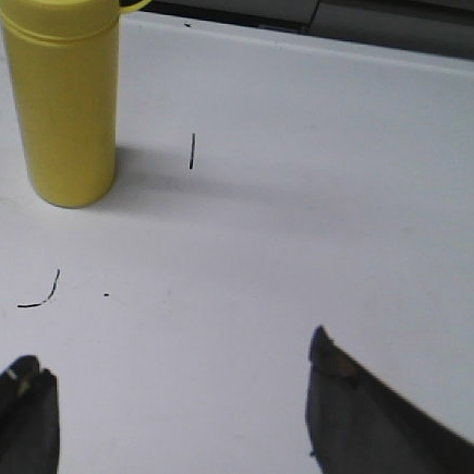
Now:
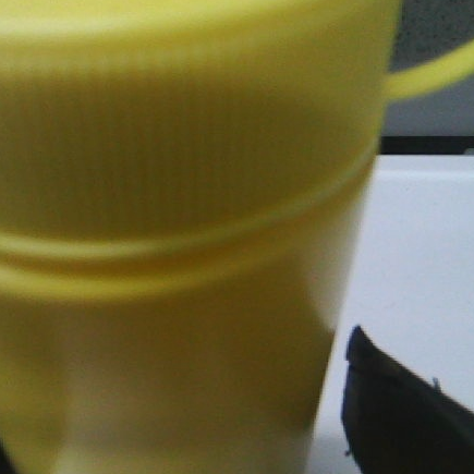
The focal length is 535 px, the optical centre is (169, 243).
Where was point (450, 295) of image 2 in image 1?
[216, 101]
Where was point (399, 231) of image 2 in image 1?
[204, 67]
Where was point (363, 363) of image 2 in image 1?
on the gripper
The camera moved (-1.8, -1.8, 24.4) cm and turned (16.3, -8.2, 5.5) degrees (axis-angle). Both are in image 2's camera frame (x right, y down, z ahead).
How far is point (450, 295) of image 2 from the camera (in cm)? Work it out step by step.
Match in image 1: (216, 101)
Lens distortion: small
Without the rotation = (216, 101) rotated by (-16.3, 8.2, -5.5) degrees = (286, 248)
Shift in x = 286 - 450 = -164 px
Pixels from centre = 286 - 169 = 117 px
Depth = (focal length * move right - pixels from centre * move ahead) / shift = (535 * (-1.8) - 117 * 24.4) / (-164) = (-963 - 2854.8) / (-164) = -3817.8 / (-164) = 23.3 cm
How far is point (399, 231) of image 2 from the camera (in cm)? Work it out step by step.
Match in image 1: (204, 67)
Lens distortion: small
Without the rotation = (204, 67) rotated by (-16.3, 8.2, -5.5) degrees = (269, 218)
Shift in x = 269 - 399 = -130 px
Pixels from centre = 269 - 169 = 100 px
Depth = (focal length * move right - pixels from centre * move ahead) / shift = (535 * (-1.8) - 100 * 24.4) / (-130) = (-963 - 2440) / (-130) = -3403 / (-130) = 26.2 cm
